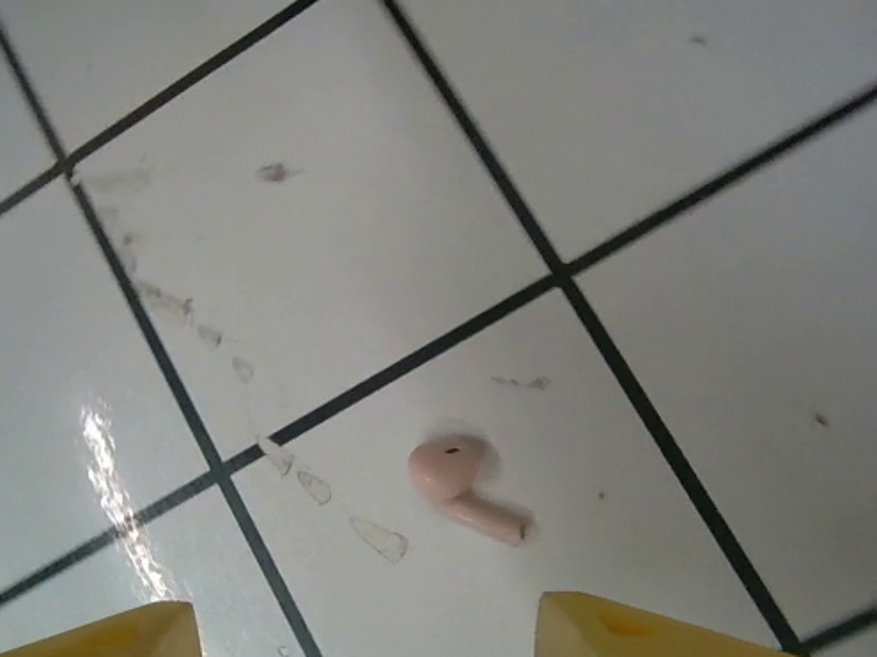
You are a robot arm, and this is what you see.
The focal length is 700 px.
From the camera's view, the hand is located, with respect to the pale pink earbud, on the left.
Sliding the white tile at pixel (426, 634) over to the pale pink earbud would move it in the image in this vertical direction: up.
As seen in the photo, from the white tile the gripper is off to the left.
